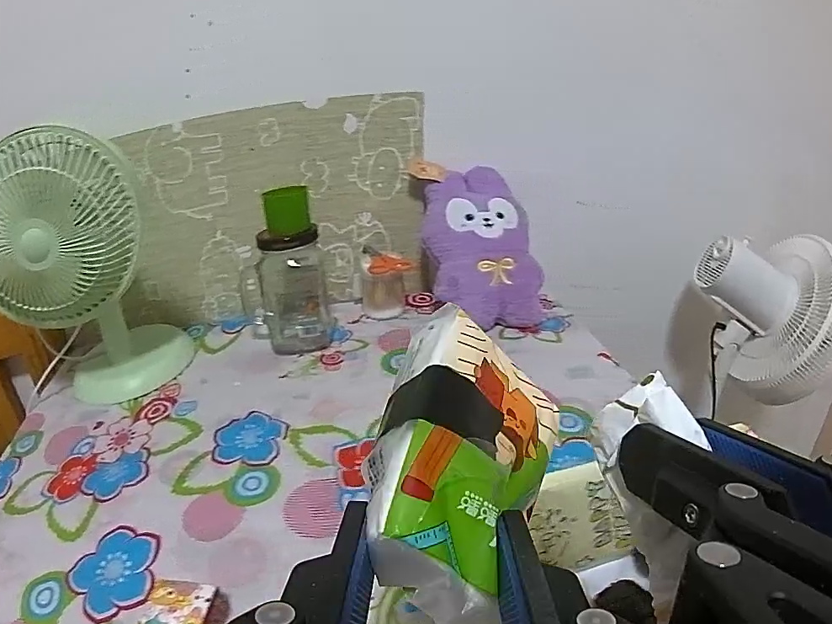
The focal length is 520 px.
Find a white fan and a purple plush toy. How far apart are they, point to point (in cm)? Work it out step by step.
White fan: pixel (792, 301), depth ≈ 63.4 cm
Purple plush toy: pixel (474, 232), depth ≈ 59.4 cm
Gap in the image plane ≈ 49.5 cm
Depth gap = 63.4 − 59.4 = 4.0 cm
Total distance = √(gap in the image plane² + depth gap²) = √(49.5² + 4.0²) = 49.7 cm
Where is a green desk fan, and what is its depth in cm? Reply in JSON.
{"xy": [48, 216], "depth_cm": 36.0}
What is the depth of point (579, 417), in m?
0.466
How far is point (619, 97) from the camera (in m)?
0.633
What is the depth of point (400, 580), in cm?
10.7
